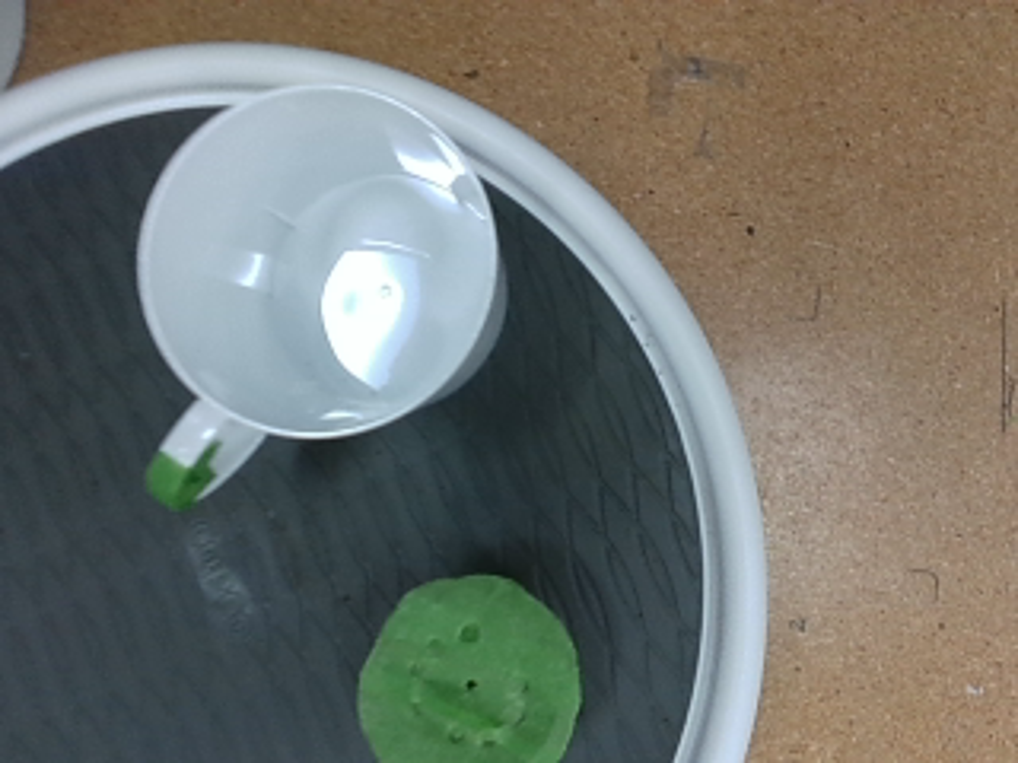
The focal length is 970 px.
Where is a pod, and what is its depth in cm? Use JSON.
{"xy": [472, 669], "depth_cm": 23.6}
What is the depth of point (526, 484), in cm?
27.4
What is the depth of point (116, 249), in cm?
28.3
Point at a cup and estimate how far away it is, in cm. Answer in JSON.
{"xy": [319, 265], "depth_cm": 27.1}
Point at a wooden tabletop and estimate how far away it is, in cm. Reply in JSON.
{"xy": [892, 255], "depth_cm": 44.8}
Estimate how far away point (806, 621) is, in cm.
44.0
